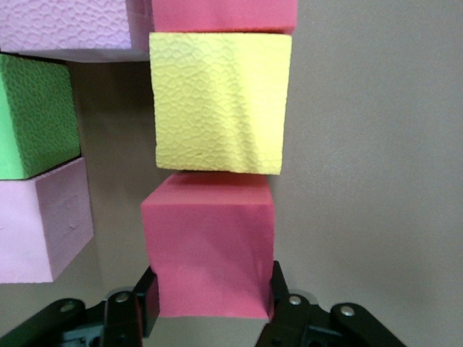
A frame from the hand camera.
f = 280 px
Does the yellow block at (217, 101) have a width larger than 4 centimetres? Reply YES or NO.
YES
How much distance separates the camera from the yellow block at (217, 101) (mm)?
123 millimetres
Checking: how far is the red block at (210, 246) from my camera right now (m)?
0.129 metres
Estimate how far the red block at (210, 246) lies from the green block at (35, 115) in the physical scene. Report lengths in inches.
4.7 inches
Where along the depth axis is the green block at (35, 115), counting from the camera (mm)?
151 millimetres
